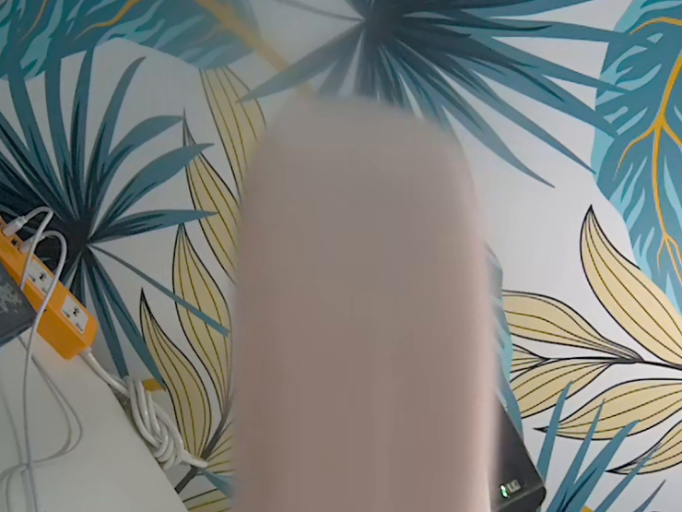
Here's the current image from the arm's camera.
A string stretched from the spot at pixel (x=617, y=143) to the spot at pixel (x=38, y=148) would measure 65.5 cm.
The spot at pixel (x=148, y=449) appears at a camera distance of 70.7 cm.
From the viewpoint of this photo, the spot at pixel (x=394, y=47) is 69.8 cm away.
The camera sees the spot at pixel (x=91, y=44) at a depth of 71.0 cm.
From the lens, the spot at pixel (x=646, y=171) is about 70.0 cm away.
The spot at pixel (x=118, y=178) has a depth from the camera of 72.6 cm.
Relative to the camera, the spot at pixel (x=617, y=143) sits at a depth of 69.8 cm.
